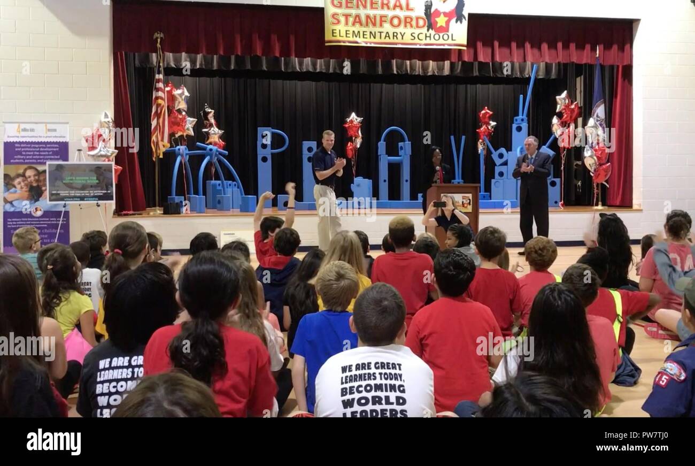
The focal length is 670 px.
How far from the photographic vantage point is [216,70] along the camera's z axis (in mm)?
10984

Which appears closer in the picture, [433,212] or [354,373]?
[354,373]

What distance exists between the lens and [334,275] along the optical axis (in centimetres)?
261

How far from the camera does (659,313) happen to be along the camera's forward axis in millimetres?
3170

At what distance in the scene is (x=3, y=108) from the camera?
7.80m

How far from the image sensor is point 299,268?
3516 millimetres

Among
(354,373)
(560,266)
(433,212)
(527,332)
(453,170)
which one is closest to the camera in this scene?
(354,373)

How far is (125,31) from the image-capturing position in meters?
8.20

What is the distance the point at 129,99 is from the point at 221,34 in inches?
56.0

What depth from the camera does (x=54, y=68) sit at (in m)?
7.96

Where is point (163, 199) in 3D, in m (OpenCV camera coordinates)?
(-3.07, -0.56, 11.19)

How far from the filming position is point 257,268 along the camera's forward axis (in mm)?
4047

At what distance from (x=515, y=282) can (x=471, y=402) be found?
3.55 ft

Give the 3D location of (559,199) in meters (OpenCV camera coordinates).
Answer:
(3.23, -0.51, 10.20)

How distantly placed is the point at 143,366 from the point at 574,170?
10.6 metres

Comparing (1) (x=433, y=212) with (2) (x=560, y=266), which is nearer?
(1) (x=433, y=212)

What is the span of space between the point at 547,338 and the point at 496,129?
10.8 metres

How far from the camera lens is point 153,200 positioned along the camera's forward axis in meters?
11.0

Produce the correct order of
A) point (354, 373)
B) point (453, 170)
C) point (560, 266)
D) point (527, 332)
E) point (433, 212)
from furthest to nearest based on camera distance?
1. point (453, 170)
2. point (560, 266)
3. point (433, 212)
4. point (527, 332)
5. point (354, 373)

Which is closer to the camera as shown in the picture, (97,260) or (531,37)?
(97,260)

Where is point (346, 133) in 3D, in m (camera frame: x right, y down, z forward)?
(-0.01, -1.80, 12.11)

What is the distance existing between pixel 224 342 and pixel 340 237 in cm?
166

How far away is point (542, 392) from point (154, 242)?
342 cm
